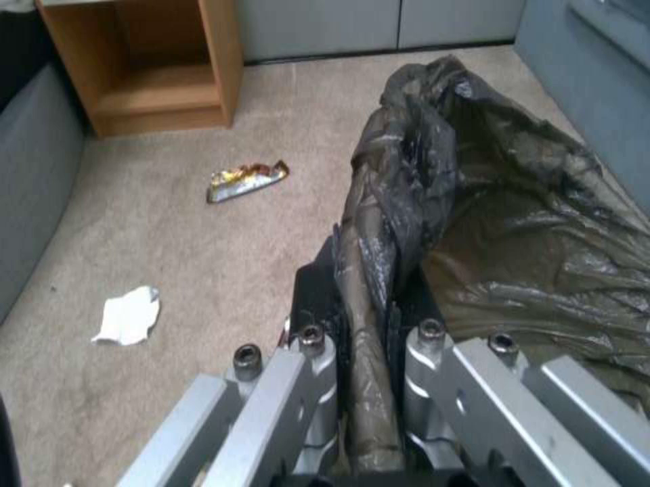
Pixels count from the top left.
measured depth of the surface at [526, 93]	100.2 cm
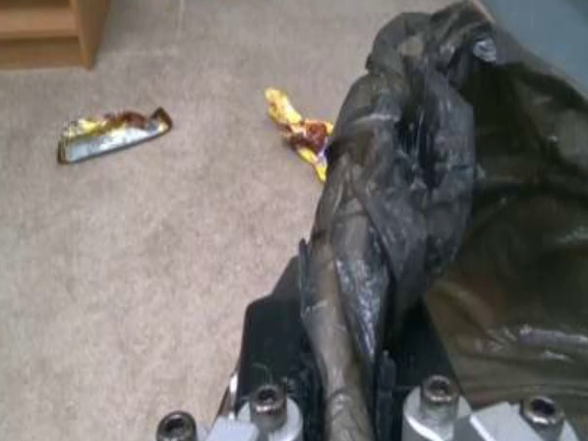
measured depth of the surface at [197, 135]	90.0 cm
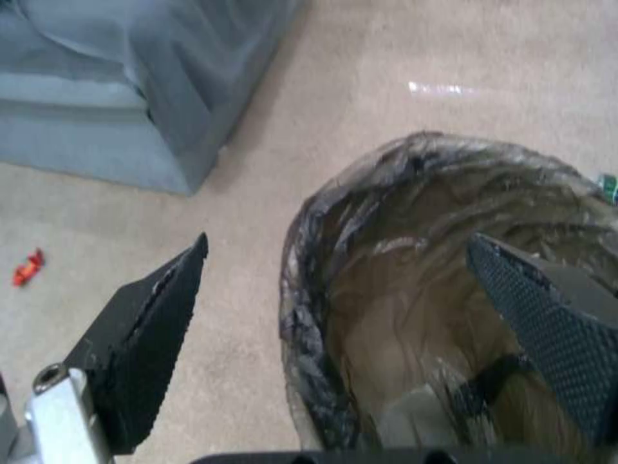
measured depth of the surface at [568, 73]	73.2 cm
